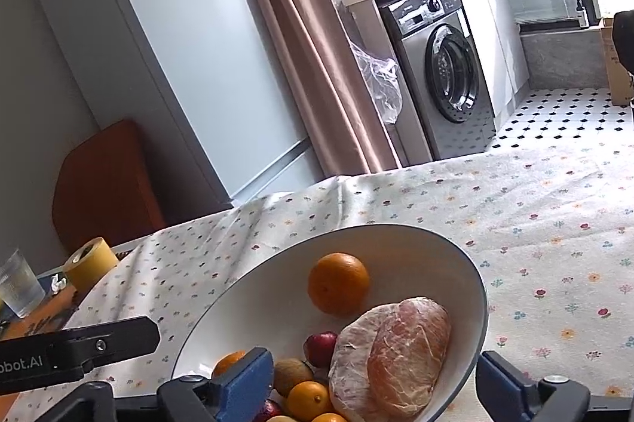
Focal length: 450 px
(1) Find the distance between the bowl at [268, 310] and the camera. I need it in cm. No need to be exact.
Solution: about 33 cm
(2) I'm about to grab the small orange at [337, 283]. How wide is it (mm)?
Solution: about 41 mm
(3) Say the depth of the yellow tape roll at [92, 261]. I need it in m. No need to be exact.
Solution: about 0.53 m
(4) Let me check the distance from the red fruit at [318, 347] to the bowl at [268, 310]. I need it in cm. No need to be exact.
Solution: about 8 cm
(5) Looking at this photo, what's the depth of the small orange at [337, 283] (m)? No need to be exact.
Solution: about 0.30 m
